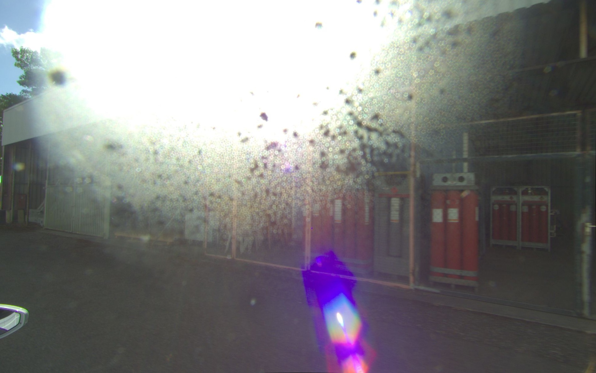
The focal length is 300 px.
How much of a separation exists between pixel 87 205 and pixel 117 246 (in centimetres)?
360

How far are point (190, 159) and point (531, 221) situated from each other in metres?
22.9

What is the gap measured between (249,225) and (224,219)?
0.73m

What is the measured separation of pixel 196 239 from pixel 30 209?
1350cm

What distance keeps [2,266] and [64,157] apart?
560 inches

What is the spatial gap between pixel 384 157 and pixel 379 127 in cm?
728

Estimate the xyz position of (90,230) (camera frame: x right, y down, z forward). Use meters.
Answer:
(-7.50, 1.34, 10.98)

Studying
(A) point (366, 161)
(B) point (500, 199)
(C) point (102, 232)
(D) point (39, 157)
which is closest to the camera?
(A) point (366, 161)

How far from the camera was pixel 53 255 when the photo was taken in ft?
25.2

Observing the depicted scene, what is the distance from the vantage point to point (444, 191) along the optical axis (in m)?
5.06

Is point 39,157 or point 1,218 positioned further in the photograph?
point 39,157

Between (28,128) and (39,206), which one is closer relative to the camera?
(28,128)

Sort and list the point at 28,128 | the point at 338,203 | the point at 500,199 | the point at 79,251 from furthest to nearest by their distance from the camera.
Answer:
the point at 28,128
the point at 500,199
the point at 79,251
the point at 338,203

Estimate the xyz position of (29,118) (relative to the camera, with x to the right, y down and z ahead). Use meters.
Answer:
(-12.19, -3.19, 13.82)

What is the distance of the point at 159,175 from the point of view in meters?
22.9

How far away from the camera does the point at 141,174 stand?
21.8m

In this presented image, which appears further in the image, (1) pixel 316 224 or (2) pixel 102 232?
(2) pixel 102 232

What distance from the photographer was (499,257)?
7.91 metres

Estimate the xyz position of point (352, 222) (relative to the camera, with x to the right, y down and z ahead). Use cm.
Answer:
(101, 54, 569)

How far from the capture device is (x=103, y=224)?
10.5 metres

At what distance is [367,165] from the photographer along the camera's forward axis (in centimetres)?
722

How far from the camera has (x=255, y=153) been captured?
812 inches

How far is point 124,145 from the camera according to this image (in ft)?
67.9
